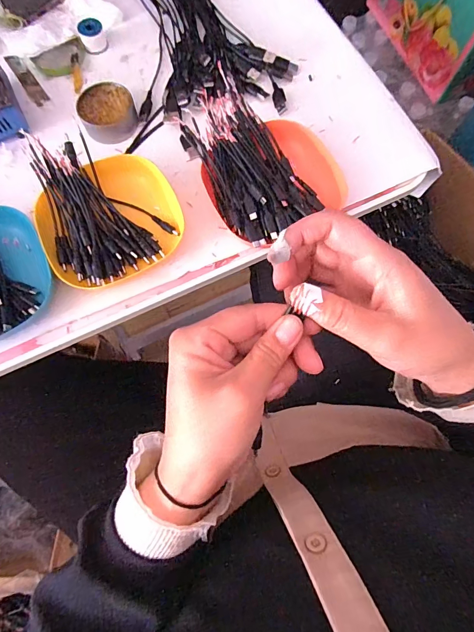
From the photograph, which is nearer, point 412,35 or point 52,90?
point 52,90

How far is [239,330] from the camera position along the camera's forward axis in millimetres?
219

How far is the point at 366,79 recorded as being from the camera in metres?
0.46

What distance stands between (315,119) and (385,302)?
31.9 cm

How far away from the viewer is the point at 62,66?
46.7 cm

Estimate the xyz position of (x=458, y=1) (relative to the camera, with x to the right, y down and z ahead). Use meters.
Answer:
(0.394, -0.560, 0.660)

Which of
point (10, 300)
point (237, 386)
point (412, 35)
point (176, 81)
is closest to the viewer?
point (237, 386)

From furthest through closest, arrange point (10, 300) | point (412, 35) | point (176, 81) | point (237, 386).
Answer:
1. point (412, 35)
2. point (176, 81)
3. point (10, 300)
4. point (237, 386)

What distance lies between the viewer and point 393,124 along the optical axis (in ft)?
1.44

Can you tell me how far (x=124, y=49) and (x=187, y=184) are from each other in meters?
0.22

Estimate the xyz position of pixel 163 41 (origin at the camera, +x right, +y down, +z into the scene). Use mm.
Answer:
(-94, -351, 474)

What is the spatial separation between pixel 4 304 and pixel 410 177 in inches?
17.62

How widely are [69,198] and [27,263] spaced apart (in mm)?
82

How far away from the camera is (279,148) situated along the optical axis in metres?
0.41

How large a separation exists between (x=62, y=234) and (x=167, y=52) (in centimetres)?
27.9

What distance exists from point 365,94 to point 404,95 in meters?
0.47

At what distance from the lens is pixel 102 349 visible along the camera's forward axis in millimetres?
665

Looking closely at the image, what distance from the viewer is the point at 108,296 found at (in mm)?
377

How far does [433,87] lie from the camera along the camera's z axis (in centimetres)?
79.1

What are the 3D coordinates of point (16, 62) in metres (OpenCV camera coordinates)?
(-0.280, -0.322, 0.470)

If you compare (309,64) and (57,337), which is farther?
(309,64)

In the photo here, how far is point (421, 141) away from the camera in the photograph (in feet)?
1.42

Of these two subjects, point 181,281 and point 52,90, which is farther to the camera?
point 52,90
